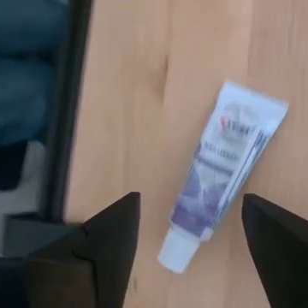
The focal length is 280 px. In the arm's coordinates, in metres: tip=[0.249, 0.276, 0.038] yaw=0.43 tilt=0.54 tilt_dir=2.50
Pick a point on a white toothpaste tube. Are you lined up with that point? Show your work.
White toothpaste tube: at (220, 175)
Where the gripper would land: (208, 198)
Gap right in the image ≈ 0.005 m
Gap up in the image ≈ 0.012 m
Image right, in the arm's axes = (cos(yaw), sin(yaw)) = (cos(0.43), sin(0.43)) = (0.909, 0.417)
Image up, in the arm's axes = (-sin(yaw), cos(yaw)) = (-0.417, 0.909)
Move = gap right × image right + gap up × image up = 0.005 × (0.909, 0.417) + 0.012 × (-0.417, 0.909) = (0.000, 0.013) m
Target = tip + move = (0.249, 0.276) + (0.000, 0.013) = (0.249, 0.289) m
Distance to move = √(0.000² + 0.013²) = 0.013 m
Lined up (within 0.02 m)? 0.013 < 0.02, so yes
